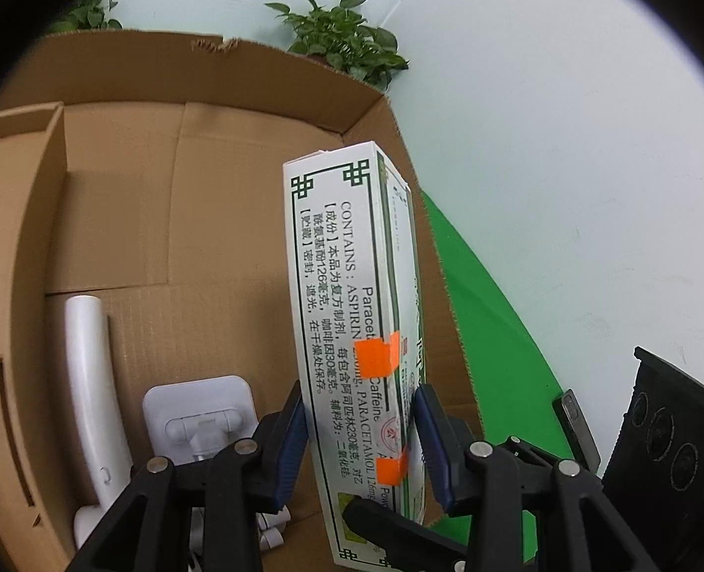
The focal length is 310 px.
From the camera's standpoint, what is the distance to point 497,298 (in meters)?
0.509

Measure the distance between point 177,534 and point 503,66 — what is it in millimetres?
838

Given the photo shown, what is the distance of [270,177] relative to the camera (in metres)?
0.230

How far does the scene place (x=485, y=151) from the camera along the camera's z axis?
58.1 centimetres

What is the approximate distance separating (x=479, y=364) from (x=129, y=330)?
0.363 metres

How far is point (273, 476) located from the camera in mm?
68

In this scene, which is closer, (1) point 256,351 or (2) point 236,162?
(1) point 256,351

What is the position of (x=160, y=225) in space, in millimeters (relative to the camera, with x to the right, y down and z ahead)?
(-124, -41, 167)

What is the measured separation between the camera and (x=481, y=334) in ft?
1.298

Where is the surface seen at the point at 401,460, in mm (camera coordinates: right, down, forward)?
(16, 59, 90)

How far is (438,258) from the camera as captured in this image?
0.738 feet

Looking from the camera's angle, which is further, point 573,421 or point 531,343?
point 531,343

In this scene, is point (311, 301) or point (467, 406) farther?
point (467, 406)

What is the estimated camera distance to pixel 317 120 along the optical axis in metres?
0.289

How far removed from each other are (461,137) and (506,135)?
0.393 feet

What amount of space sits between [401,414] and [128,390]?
0.466 ft

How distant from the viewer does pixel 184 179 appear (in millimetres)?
186

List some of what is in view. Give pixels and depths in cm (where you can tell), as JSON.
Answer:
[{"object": "white tools", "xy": [88, 377]}, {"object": "cardboard box", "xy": [114, 204], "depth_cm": 14.9}]
